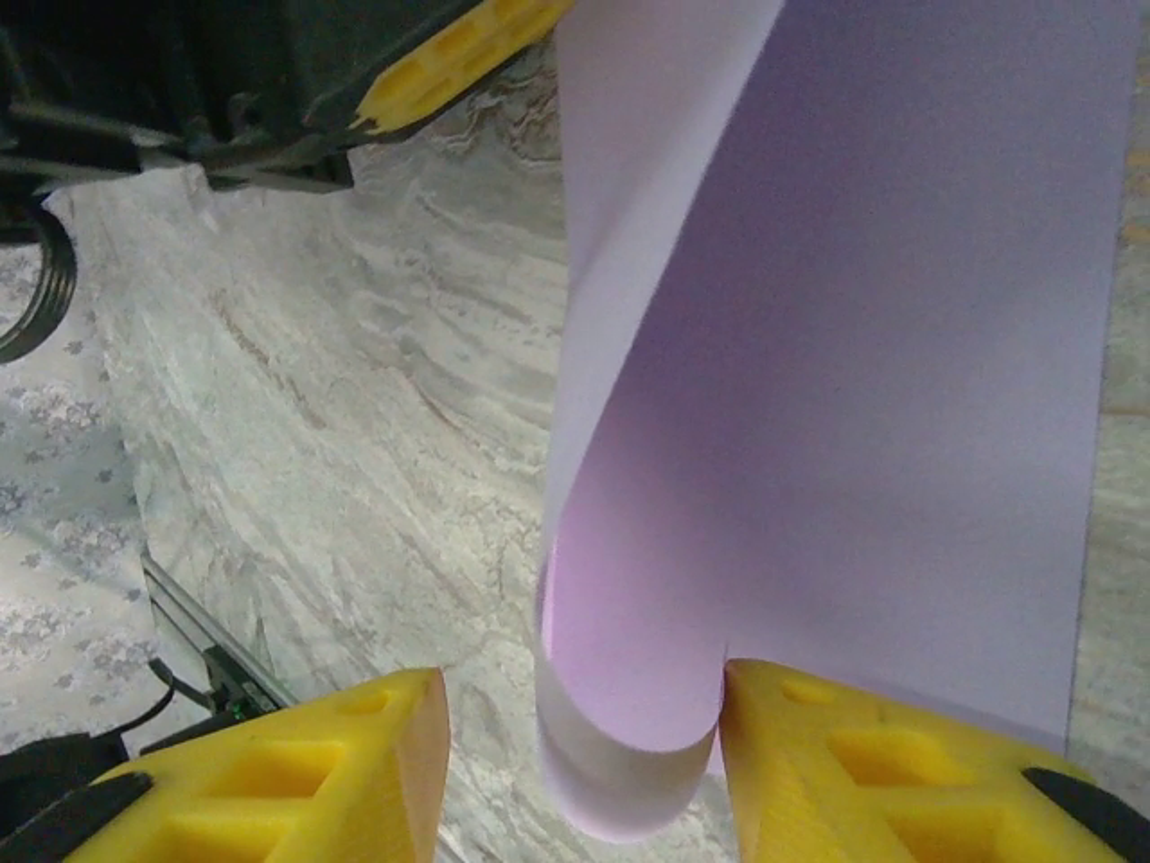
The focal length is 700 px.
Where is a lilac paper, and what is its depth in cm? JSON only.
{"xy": [832, 480], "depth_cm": 12.0}
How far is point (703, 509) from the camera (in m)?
0.141
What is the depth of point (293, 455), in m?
0.305
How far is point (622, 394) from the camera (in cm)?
15.0
